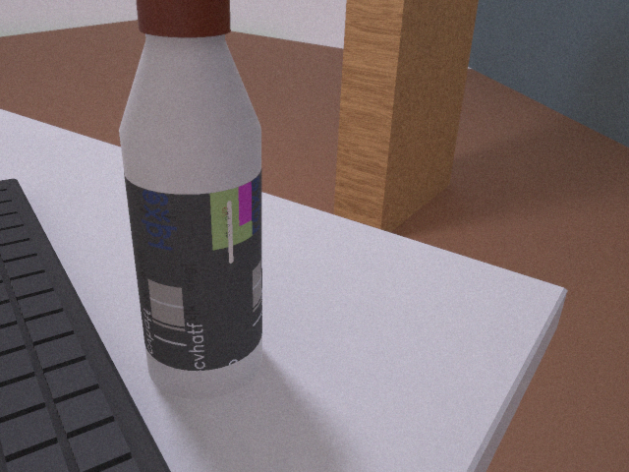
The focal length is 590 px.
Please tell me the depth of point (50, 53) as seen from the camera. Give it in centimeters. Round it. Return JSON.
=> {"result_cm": 420}
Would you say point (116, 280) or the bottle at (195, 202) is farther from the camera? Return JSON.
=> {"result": "point (116, 280)"}
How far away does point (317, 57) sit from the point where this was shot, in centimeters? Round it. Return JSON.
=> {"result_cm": 444}
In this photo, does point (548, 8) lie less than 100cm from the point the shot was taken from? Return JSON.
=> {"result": false}
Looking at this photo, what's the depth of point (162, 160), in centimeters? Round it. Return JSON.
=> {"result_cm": 19}
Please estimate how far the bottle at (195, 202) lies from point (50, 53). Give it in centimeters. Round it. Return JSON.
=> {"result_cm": 459}
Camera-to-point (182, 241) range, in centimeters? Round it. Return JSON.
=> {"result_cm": 20}
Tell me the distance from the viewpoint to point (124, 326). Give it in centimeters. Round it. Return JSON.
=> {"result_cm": 28}
